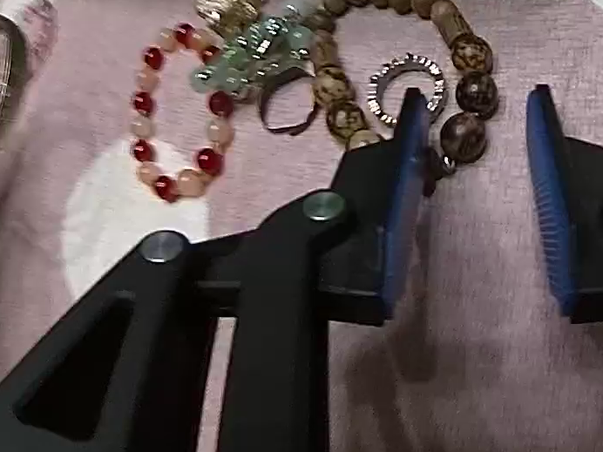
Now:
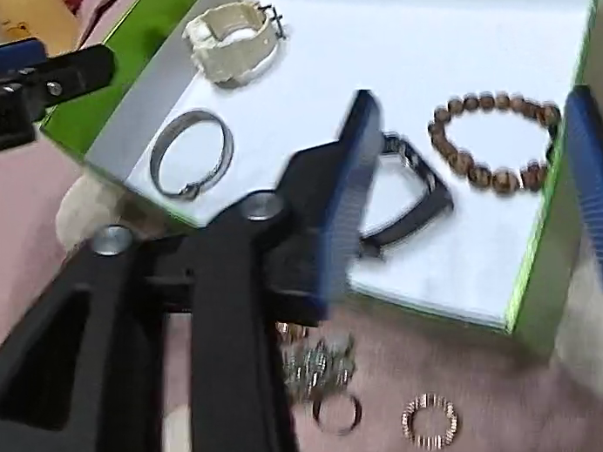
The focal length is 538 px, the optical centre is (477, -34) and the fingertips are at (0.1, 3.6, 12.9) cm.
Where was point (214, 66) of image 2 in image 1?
out of view
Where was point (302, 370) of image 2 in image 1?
[248, 45]
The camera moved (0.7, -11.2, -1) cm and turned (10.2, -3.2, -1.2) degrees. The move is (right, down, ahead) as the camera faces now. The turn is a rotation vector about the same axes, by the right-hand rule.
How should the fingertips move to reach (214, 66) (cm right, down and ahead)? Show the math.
Match in image 1: out of view, so can't triangulate
Depth by eye ≈ 29.9 cm
Right of the camera ≈ -16.2 cm
Down from the camera ≈ 6.2 cm
Offset = (right, down, depth) - fingertips = (-16.2, 6.2, 29.9) - (0.1, 3.6, 12.9) = (-16.3, 2.6, 17.0) cm
If I closed now, would that point be between the fingertips? no
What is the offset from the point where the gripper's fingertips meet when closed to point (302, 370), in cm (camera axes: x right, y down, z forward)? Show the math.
Match in image 1: (248, 45)
Lens distortion: too large to triangulate
Depth by eye ≈ 15.9 cm
Right of the camera ≈ -6.9 cm
Down from the camera ≈ 15.9 cm
Offset = (right, down, depth) - fingertips = (-6.9, 15.9, 15.9) - (0.1, 3.6, 12.9) = (-7.0, 12.3, 3.0) cm
If I closed now, would that point be between the fingertips? no
